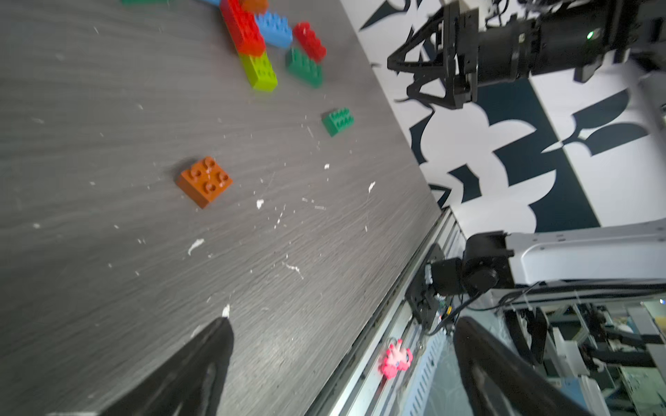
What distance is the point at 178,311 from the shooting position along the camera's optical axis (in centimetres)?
17.6

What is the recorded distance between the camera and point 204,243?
20.5 cm

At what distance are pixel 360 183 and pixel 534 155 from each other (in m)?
0.484

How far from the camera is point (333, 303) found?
0.285 metres

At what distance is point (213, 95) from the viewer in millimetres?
264

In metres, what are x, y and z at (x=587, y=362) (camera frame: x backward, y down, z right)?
(-0.981, 0.649, 1.047)

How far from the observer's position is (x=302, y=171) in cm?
32.5

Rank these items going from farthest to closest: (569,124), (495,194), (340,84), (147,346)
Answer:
1. (495,194)
2. (569,124)
3. (340,84)
4. (147,346)

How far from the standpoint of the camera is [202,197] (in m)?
0.204

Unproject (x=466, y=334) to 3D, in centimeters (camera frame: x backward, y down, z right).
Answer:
(-8.4, 4.5, 4.6)

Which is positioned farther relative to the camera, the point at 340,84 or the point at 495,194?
the point at 495,194

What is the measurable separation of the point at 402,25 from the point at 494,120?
356 millimetres

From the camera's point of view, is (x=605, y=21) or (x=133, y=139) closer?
(x=133, y=139)

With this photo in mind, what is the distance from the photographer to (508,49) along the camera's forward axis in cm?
25.3

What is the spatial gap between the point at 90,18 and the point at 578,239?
59.1 cm

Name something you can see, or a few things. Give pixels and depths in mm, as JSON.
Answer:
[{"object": "orange-brown square brick", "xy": [204, 181], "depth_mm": 206}]

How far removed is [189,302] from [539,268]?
0.444 metres

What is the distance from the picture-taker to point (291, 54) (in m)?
0.372
